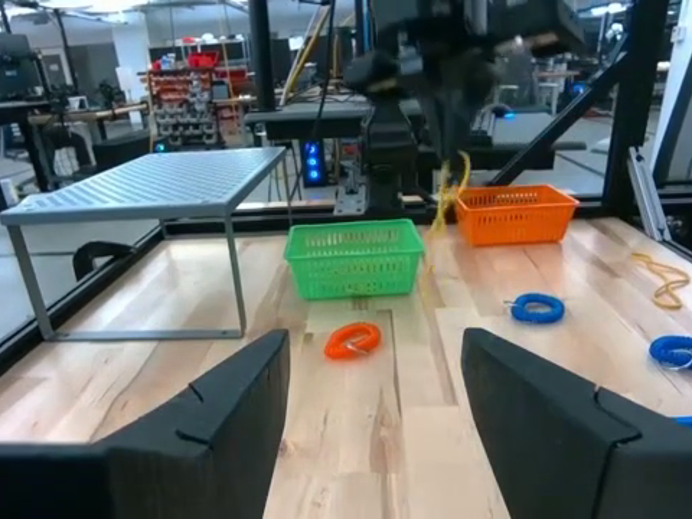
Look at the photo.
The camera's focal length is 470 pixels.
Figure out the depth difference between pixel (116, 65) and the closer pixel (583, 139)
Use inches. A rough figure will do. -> The gap is 119 inches.
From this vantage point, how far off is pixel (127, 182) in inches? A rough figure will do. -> It's roughly 20 inches from the lens.
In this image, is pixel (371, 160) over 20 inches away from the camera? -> yes
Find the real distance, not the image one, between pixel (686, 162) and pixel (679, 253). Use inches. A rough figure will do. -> roughly 50 inches
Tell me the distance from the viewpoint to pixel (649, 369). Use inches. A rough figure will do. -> 15 inches from the camera.
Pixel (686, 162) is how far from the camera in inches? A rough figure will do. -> It's about 62 inches away.
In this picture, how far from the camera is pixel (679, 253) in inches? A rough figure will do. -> I'd say 23 inches.
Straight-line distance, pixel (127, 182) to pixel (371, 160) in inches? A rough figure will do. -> 14 inches
